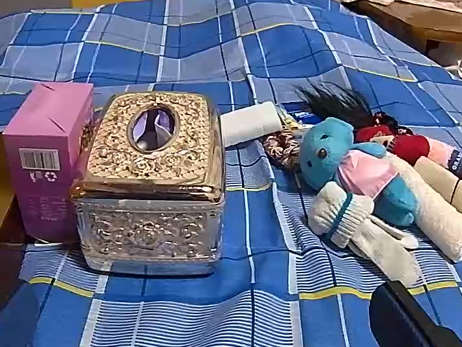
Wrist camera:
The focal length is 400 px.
Q1. teleop here, will the glittery gold box fit between the pads at 190 mm open? True or false?
A1. True

